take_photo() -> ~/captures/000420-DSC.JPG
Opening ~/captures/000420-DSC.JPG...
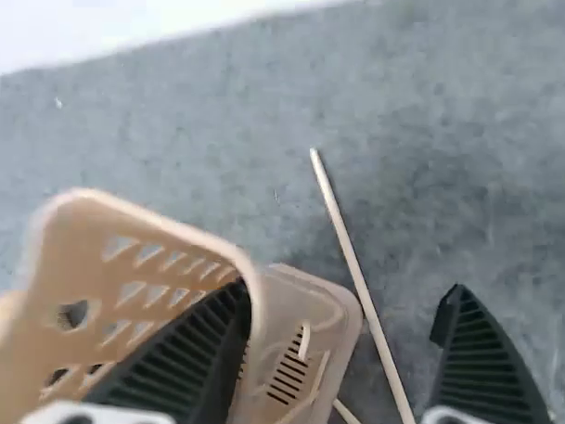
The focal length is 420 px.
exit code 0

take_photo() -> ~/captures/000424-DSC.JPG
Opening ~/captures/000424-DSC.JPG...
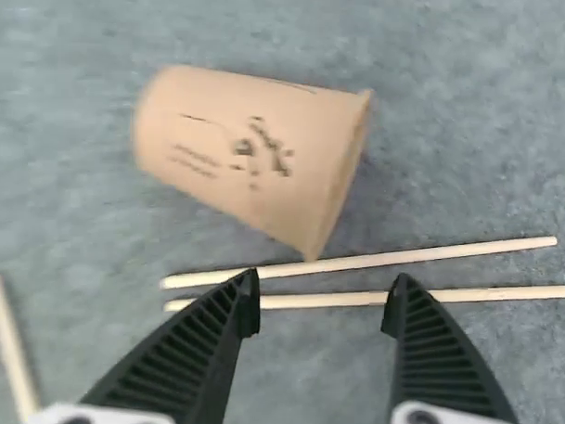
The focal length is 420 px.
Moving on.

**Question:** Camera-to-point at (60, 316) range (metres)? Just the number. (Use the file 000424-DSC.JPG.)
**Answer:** 0.206

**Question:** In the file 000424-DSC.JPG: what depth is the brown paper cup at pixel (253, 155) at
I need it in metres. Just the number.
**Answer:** 0.164

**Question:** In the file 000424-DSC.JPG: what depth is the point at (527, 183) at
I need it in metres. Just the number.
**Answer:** 0.218

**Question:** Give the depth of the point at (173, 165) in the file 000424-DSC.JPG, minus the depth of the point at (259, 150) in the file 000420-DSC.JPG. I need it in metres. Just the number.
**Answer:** -0.125

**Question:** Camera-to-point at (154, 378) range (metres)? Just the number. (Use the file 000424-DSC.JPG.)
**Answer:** 0.087

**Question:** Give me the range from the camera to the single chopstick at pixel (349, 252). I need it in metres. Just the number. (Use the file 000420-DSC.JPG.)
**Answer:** 0.254

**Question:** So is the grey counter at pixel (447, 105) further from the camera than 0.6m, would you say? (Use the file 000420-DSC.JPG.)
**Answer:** no

